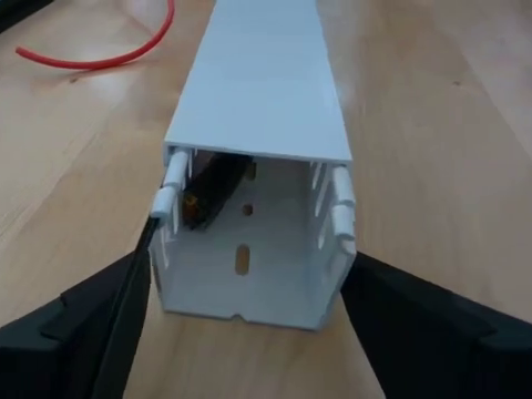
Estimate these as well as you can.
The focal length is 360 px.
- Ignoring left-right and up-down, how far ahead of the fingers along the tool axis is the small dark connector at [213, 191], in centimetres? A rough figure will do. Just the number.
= 3
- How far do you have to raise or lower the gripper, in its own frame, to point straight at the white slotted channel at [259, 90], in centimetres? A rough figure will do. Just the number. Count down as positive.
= -5
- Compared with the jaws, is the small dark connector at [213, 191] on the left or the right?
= left
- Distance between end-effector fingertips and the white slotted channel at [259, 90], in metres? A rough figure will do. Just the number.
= 0.06
